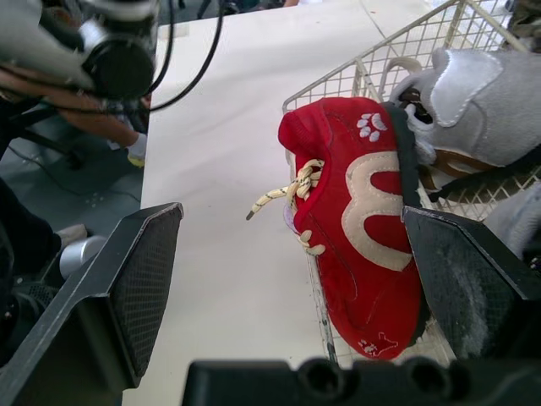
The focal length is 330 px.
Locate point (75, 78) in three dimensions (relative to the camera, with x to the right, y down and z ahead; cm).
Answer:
(-16.3, -10.3, 27.8)

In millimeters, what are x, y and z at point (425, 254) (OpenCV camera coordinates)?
(43, 15, 91)

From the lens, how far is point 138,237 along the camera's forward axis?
0.071 meters

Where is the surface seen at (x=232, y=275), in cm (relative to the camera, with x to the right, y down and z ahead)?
(-3.5, 7.0, 31.3)

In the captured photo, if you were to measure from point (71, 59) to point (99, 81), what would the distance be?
2.5cm

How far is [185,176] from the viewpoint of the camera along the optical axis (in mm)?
397

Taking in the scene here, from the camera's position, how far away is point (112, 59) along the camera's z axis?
271mm

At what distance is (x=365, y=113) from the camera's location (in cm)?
18.2

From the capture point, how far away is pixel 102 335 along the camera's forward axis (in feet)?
0.203

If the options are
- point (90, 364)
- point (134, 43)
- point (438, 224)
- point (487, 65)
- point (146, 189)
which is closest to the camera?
point (90, 364)

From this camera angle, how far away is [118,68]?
0.908ft

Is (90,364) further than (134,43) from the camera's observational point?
No

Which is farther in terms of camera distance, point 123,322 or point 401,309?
point 401,309

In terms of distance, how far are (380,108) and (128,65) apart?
214 millimetres

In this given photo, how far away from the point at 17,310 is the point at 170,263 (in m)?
0.343

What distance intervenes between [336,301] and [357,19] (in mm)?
541

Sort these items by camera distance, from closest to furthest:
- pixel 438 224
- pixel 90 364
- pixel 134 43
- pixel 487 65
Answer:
1. pixel 90 364
2. pixel 438 224
3. pixel 487 65
4. pixel 134 43

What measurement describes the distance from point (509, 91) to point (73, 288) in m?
0.196

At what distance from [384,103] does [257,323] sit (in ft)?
0.659

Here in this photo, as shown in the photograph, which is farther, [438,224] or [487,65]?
[487,65]

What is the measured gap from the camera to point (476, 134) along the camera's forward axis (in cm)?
17.6

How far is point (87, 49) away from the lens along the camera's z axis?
10.45 inches

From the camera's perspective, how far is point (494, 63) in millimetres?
166
